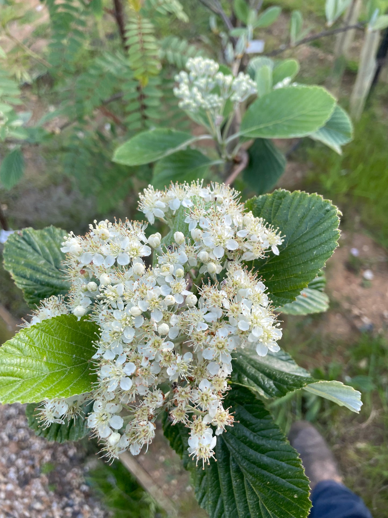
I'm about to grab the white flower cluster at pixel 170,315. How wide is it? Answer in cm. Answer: 9.4
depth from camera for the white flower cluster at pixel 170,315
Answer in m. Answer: 0.206
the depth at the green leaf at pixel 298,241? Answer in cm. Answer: 23.3
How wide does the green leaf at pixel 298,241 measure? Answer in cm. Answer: 5.6
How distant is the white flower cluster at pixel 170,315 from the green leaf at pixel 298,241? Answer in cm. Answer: 7.6
